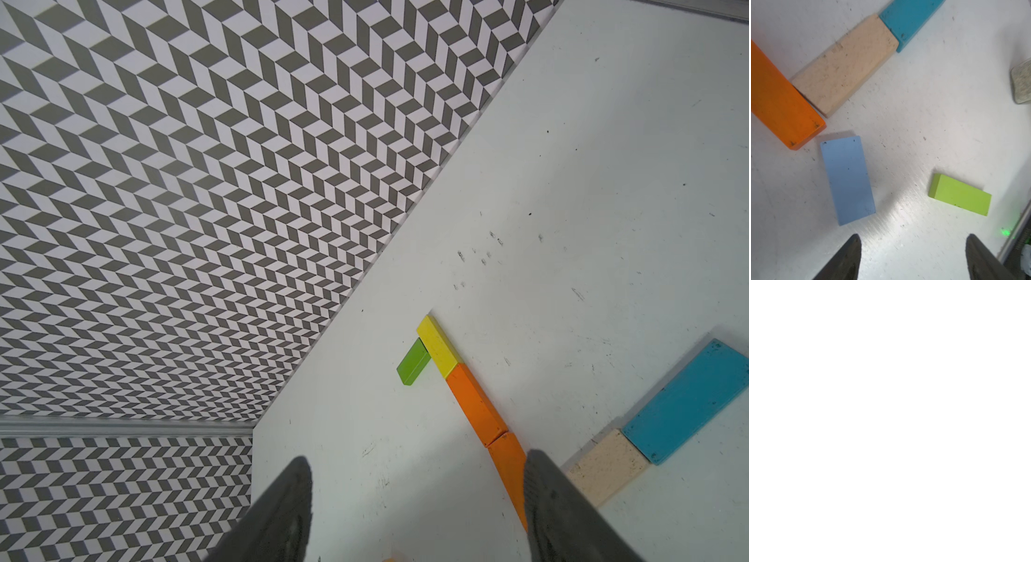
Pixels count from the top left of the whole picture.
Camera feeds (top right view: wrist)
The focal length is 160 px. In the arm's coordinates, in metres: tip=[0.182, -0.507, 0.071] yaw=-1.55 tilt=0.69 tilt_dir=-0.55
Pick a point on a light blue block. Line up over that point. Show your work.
Light blue block: pixel (847, 181)
Where the gripper would land: (883, 214)
Gap right in the picture ~ -0.030 m
Gap up in the picture ~ 0.030 m
Picture right, in the arm's axes = (cos(yaw), sin(yaw)) = (cos(-1.55), sin(-1.55)) = (0.021, -1.000)
Picture up, in the arm's axes = (-sin(yaw), cos(yaw)) = (1.000, 0.021)
Move = gap right * picture right + gap up * picture up = -0.030 * (0.021, -1.000) + 0.030 * (1.000, 0.021) = (0.029, 0.031) m
Goal = tip + move = (0.182, -0.507) + (0.029, 0.031) = (0.211, -0.476) m
Distance to move = sqrt(0.029**2 + 0.031**2) = 0.042 m
Lined up before moving (within 0.02 m)? 0.042 >= 0.02, so no
